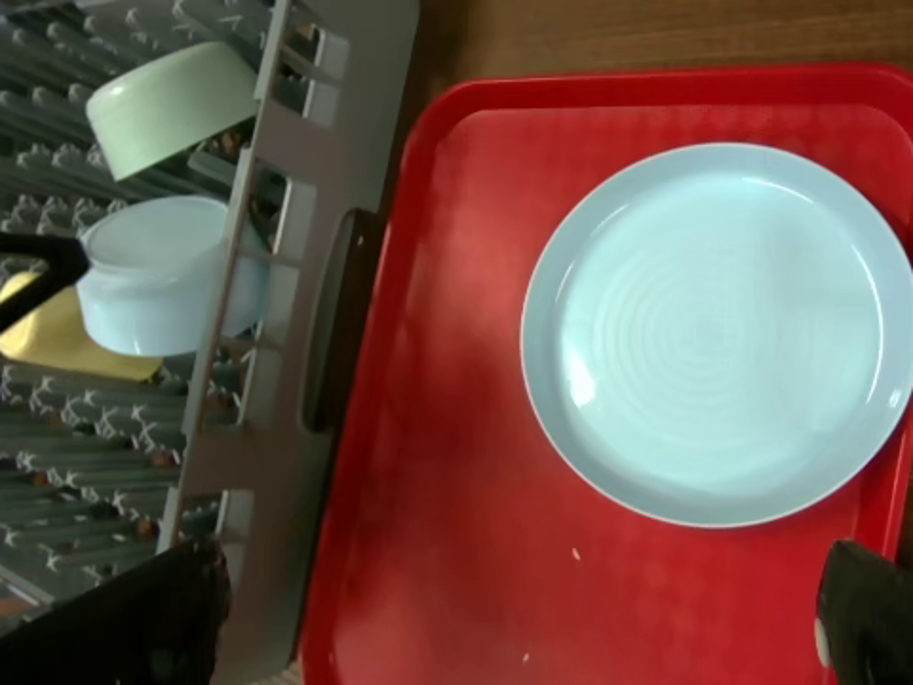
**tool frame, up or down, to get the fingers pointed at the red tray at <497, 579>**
Down

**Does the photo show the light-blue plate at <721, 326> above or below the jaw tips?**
Above

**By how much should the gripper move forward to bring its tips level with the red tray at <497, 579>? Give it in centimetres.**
18.4cm

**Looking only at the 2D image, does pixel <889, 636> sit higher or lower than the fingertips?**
Lower

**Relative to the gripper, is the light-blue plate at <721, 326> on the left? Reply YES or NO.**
NO

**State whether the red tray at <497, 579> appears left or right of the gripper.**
Left

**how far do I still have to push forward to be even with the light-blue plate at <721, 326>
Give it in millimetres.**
211mm

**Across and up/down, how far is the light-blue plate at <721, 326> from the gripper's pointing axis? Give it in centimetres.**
9.7cm to the right, 5.0cm down

